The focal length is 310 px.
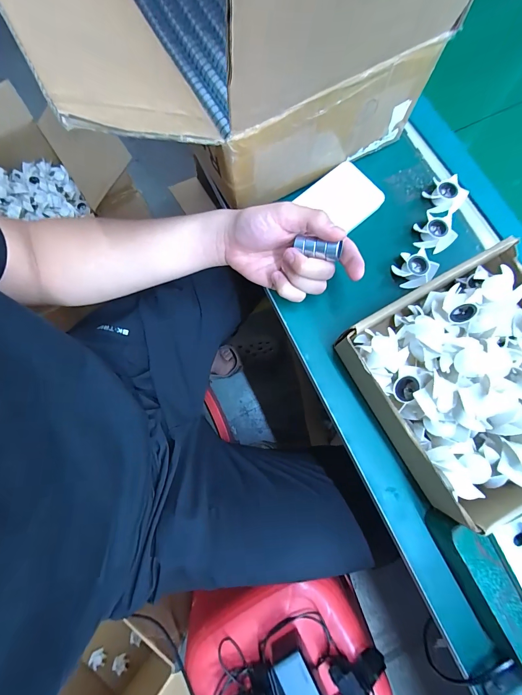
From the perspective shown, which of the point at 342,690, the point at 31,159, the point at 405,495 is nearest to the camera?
the point at 405,495

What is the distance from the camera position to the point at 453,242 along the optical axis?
0.357 meters

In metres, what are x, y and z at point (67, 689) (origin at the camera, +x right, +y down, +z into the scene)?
(-0.519, 0.918, 0.822)

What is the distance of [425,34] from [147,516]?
578 mm

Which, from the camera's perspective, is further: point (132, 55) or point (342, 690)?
point (342, 690)

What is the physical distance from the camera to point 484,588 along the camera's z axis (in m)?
0.261

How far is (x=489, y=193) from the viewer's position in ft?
1.625

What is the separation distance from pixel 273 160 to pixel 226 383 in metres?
0.799

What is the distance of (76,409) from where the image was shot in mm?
308

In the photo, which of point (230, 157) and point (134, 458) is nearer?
point (230, 157)

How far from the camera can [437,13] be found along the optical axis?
0.244 metres

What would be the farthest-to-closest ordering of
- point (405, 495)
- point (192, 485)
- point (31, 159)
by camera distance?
point (31, 159), point (192, 485), point (405, 495)

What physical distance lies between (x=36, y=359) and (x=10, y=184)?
637 millimetres

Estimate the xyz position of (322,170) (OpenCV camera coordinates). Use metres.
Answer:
(0.071, -0.206, 0.356)

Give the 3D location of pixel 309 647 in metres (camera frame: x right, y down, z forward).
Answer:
(0.081, 0.504, 0.516)

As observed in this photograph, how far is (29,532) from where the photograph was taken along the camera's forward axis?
224 mm

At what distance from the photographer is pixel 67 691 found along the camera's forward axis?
0.819 metres

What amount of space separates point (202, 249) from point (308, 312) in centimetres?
13.7

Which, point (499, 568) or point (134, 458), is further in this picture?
point (134, 458)

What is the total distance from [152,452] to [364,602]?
3.080ft

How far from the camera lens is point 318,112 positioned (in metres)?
0.274

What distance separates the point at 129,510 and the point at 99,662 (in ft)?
2.937

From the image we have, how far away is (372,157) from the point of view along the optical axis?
38.6cm
